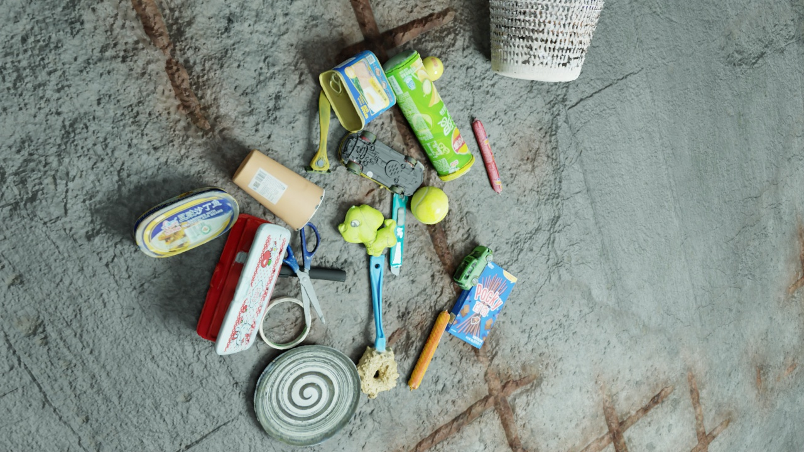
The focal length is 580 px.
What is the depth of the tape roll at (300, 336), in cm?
93.8
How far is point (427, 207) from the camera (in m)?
0.962
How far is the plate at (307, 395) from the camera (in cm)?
96.4
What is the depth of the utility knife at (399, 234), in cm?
100.4
